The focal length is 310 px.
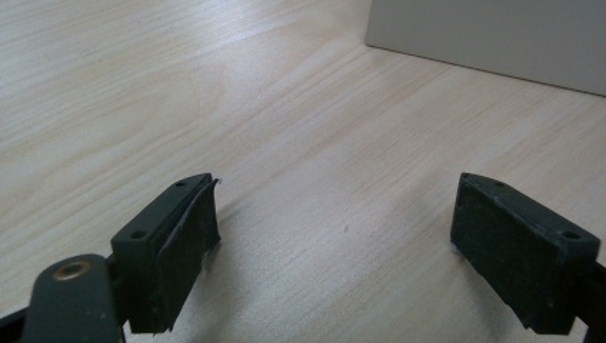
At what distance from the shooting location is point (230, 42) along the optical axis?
0.493 ft

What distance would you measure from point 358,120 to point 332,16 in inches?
2.69

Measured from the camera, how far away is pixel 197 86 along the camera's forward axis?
0.136 metres

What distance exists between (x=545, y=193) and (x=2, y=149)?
0.675 feet

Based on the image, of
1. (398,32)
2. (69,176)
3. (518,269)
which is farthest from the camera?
(398,32)

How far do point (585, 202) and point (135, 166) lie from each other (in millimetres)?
164

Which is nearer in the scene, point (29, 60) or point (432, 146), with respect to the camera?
point (432, 146)

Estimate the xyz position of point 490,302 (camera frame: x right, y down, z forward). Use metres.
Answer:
(0.057, 0.040, 0.093)

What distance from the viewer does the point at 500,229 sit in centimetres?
7.1

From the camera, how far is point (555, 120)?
0.417 feet

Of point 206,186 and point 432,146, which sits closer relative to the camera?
point 206,186

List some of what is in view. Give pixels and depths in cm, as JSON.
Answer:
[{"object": "grey plate", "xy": [500, 36], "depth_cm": 12.9}]

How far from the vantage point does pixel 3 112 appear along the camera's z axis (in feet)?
0.425

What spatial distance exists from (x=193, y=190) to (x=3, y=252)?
7.6 centimetres

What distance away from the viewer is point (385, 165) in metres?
0.117

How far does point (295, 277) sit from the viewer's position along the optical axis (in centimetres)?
9.7

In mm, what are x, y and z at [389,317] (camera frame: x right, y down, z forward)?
(26, 43, 91)

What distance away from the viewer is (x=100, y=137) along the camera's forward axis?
0.123 meters
